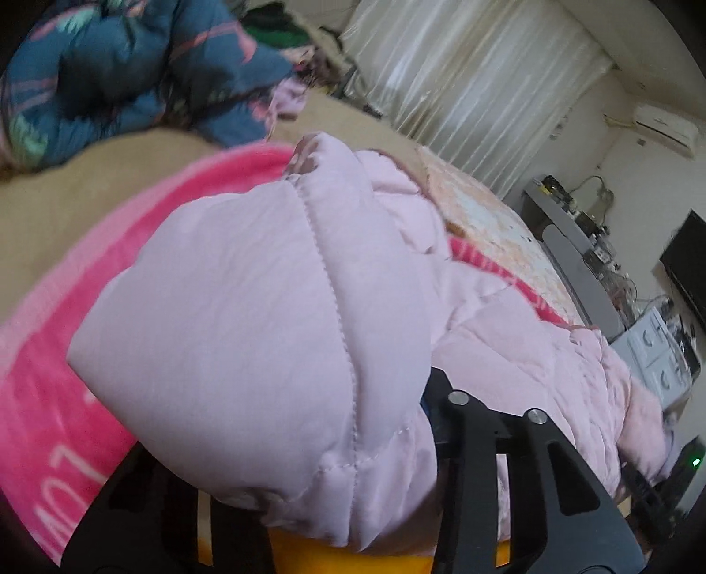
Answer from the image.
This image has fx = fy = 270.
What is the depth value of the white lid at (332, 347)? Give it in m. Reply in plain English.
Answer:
This image doesn't seem to have a white lid in it.
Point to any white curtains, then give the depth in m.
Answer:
(463, 88), 1.79 m
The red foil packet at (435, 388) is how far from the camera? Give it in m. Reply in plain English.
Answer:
I don't see a red foil packet.
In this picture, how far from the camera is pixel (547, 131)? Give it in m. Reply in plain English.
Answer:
Approximately 1.79 m.
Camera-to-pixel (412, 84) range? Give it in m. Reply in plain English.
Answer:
I'd say 1.86 m.
